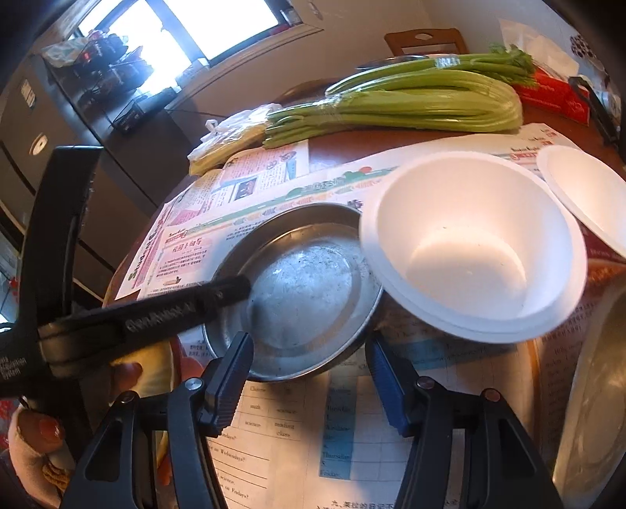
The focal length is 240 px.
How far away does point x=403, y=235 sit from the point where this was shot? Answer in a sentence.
Seen from the camera, point x=403, y=235 lies at a depth of 12.3 centimetres.
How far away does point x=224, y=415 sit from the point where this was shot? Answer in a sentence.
Seen from the camera, point x=224, y=415 lies at a depth of 7.1 centimetres.
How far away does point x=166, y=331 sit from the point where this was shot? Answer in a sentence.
Seen from the camera, point x=166, y=331 lies at a depth of 7.8 centimetres.
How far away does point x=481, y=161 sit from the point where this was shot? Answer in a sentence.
Seen from the camera, point x=481, y=161 lies at a depth of 9.6 centimetres.
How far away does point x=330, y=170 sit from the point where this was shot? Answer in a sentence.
Seen from the camera, point x=330, y=170 lies at a depth of 24.3 centimetres.
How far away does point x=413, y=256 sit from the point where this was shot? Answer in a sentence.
Seen from the camera, point x=413, y=256 lies at a depth of 14.1 centimetres.
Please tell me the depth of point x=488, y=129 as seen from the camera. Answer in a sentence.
The depth of point x=488, y=129 is 17.9 centimetres.
